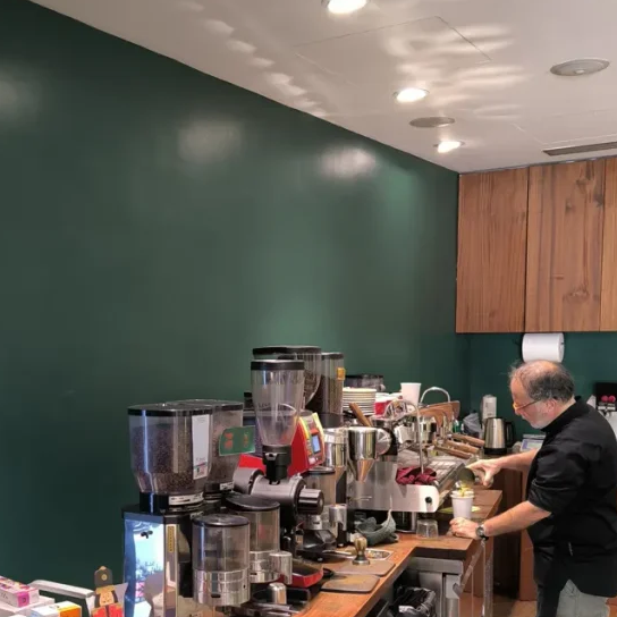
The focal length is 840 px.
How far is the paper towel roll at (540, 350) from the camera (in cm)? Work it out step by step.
Opposite edges: (521, 348), (564, 348)
Actual size ≈ 29.3 cm
Size in pixels = 564 - 521 = 43 px
Distance from the camera = focal length × actual size / size in pixels = 840 × 29.3 / 43 = 572.4 cm
